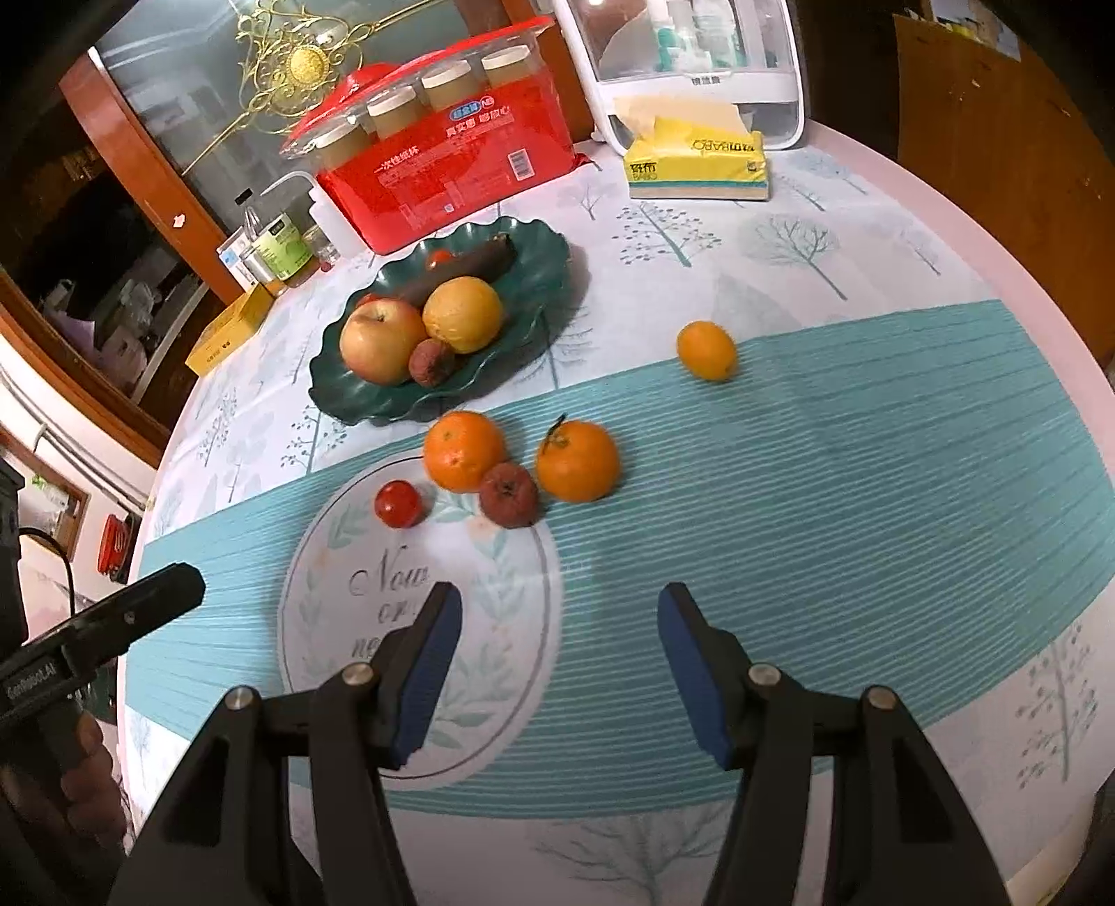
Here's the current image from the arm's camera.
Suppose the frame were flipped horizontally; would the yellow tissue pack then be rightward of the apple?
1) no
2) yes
1
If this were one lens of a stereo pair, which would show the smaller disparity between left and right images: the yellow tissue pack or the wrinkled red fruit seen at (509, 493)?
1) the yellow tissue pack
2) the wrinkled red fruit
1
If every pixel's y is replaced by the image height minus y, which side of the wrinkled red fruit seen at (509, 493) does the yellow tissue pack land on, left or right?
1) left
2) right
2
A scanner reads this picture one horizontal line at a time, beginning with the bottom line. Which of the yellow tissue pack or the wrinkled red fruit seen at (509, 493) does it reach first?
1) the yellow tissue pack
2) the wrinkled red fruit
2
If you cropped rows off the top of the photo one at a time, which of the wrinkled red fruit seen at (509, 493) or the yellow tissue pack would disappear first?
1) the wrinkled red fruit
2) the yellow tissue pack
2
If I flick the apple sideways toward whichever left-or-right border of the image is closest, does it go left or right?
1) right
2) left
2
